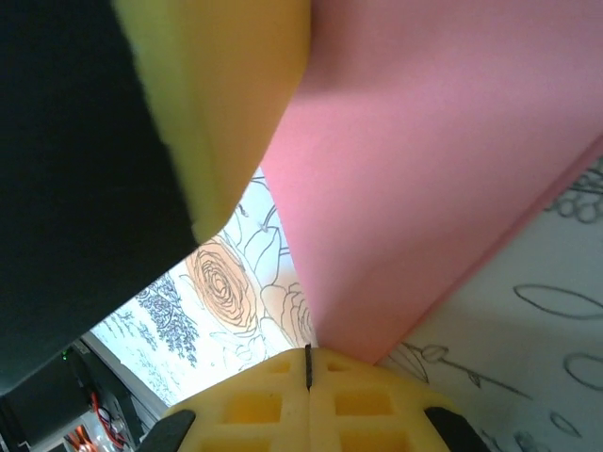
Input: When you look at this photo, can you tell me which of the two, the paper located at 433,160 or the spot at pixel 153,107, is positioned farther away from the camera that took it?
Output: The paper located at 433,160.
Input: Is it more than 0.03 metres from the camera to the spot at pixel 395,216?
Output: Yes.
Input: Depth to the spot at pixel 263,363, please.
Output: Around 0.080 metres.
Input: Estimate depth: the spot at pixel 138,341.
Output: Around 0.215 metres.
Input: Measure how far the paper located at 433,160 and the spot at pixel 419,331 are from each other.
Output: Around 0.034 metres.
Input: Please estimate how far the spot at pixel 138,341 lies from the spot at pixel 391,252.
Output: Around 0.197 metres.
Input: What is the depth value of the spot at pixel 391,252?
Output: Around 0.067 metres.
